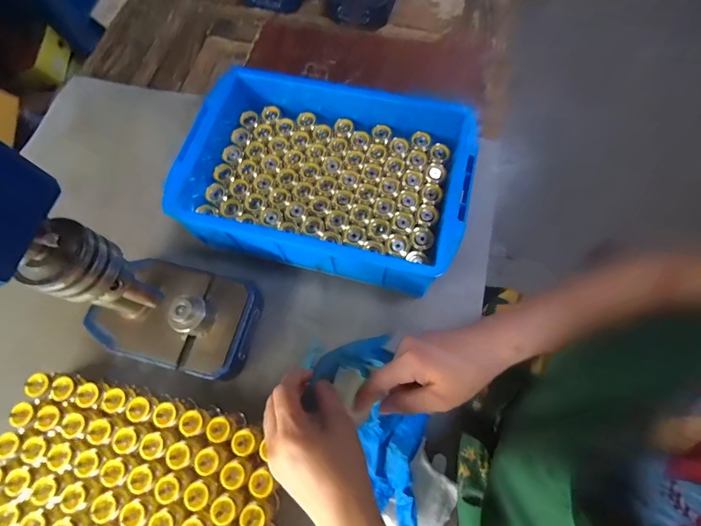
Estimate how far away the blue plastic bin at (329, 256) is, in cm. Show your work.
Opposite edges: (186, 134), (469, 206)
Physical size ≈ 40.9 cm
Size in the image = √((469 - 186)² + (206 - 134)²) = 292 px
Focal length ≈ 340 px
Distance = focal length × physical size / size in the image = 340 × 40.9 / 292 = 47.6 cm
